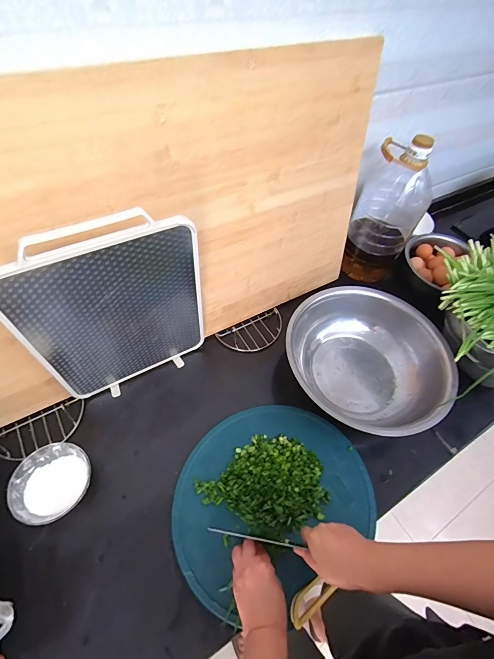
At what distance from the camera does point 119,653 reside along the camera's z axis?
453 mm

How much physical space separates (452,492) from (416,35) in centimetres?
147.4

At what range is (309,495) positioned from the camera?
56.1 centimetres

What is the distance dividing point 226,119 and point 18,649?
2.685 ft

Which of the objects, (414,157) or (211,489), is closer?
(211,489)

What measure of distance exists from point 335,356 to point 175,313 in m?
0.39

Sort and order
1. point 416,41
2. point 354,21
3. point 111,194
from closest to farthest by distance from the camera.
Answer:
point 111,194
point 354,21
point 416,41

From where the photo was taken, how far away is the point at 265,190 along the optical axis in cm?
59.6

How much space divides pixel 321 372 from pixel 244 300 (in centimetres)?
24.4

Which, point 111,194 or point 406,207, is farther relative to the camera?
point 406,207

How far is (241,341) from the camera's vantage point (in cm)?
75.7

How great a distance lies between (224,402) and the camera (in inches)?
27.02

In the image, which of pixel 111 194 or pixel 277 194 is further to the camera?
pixel 277 194

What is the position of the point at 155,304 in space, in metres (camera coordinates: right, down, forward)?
(-0.159, -0.044, 0.552)

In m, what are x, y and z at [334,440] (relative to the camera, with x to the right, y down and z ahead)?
(0.176, 0.222, 0.634)

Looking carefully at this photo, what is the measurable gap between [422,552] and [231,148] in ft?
2.02

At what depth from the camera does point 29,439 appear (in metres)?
0.60

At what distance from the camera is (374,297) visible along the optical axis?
0.74 metres

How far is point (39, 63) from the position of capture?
0.36 meters

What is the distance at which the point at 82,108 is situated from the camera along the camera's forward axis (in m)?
0.39

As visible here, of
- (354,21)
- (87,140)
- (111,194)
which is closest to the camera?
(87,140)

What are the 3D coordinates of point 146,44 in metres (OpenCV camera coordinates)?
(-0.126, -0.358, 0.399)

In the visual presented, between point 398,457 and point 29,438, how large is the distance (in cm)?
72.0
